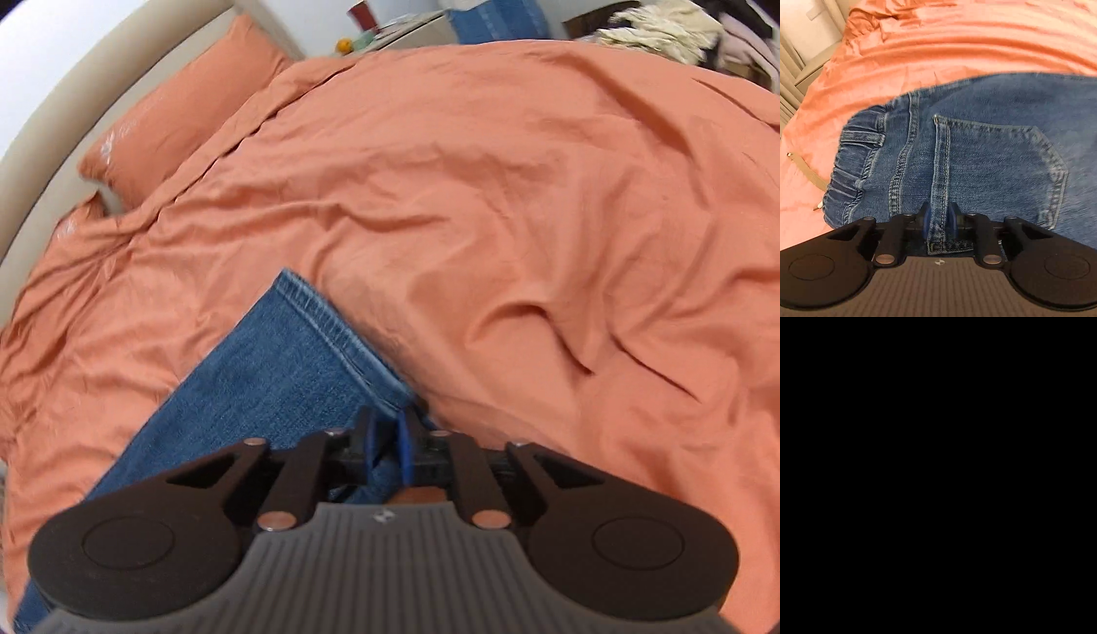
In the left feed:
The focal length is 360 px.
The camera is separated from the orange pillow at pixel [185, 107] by 70.7 centimetres.
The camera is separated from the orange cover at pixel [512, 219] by 20.3 centimetres.
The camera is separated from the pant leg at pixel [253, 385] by 23.8 centimetres.
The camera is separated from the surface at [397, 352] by 18.5 centimetres.
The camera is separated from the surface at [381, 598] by 3.9 centimetres.
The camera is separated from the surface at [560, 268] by 15.0 centimetres.
